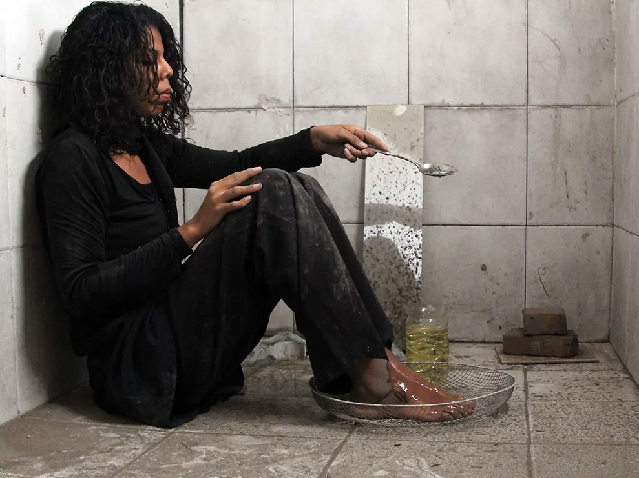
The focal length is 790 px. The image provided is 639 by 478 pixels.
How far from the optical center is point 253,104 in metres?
3.05

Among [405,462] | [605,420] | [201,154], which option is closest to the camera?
[405,462]

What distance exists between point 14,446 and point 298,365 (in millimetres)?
1068

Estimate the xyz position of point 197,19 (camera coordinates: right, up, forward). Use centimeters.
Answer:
(-47, 85, 308)

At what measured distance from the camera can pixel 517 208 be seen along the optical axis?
2.94 metres

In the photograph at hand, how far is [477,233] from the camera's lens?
2969mm

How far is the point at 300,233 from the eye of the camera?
1.88 metres

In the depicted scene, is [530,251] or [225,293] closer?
[225,293]

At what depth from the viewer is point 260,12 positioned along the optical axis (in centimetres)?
303

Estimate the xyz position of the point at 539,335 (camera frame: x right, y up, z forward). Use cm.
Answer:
(75, -33, 273)

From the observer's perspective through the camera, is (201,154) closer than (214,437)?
No

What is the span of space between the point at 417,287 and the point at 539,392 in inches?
29.6

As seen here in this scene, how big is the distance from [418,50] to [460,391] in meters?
1.35

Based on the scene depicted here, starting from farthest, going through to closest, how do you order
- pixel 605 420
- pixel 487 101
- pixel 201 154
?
pixel 487 101
pixel 201 154
pixel 605 420

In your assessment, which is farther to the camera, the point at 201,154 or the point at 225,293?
the point at 201,154

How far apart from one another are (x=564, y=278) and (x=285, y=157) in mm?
1215

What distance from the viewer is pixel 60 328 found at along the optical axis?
7.34ft

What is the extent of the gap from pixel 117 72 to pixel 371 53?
3.90 feet

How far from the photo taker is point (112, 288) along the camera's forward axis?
74.8 inches

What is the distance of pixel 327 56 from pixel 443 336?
1131 mm

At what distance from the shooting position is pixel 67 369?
230cm

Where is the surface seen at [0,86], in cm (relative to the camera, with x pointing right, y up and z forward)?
(-79, 38, 196)

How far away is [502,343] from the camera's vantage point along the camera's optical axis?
300cm
